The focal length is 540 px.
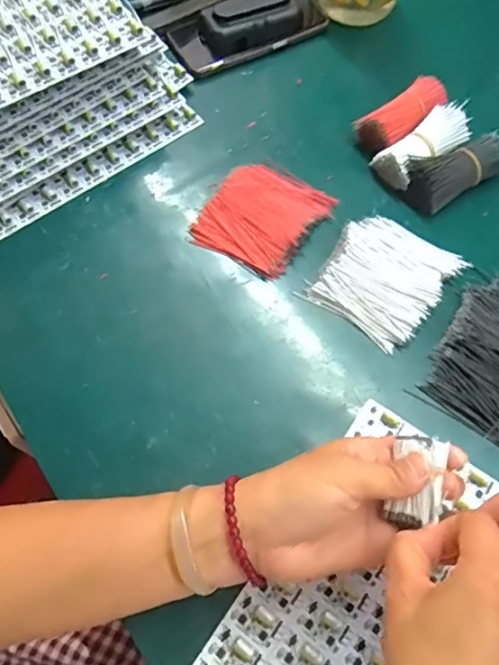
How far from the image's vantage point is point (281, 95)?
1.771ft

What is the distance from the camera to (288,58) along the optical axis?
1.843 ft

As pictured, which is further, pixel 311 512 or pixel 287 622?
pixel 287 622

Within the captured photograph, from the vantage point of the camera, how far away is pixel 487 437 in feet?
1.29

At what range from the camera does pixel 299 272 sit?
459 millimetres

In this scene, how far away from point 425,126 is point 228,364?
285mm

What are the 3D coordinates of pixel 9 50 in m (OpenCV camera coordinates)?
(-0.206, -0.242, 0.456)

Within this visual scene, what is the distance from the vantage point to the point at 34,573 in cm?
30.1

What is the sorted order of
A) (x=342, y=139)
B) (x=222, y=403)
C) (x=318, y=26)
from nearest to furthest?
(x=222, y=403) < (x=342, y=139) < (x=318, y=26)

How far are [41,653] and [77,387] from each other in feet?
0.65

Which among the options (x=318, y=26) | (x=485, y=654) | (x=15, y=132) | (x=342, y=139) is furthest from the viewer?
(x=318, y=26)

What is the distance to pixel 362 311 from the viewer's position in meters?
0.43

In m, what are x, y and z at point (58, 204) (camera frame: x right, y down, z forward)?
(-0.173, -0.115, 0.484)

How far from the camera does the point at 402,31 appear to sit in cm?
57.3

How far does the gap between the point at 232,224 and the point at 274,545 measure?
0.877 ft

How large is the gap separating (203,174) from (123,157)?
0.08m

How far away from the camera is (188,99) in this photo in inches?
21.23

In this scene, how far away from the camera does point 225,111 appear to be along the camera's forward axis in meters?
0.53

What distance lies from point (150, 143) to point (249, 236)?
149mm

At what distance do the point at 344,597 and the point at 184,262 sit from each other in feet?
0.92

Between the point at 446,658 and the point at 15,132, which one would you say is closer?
the point at 446,658

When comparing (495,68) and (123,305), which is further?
(495,68)

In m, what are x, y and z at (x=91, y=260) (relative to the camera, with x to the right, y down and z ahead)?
(-0.135, -0.061, 0.459)
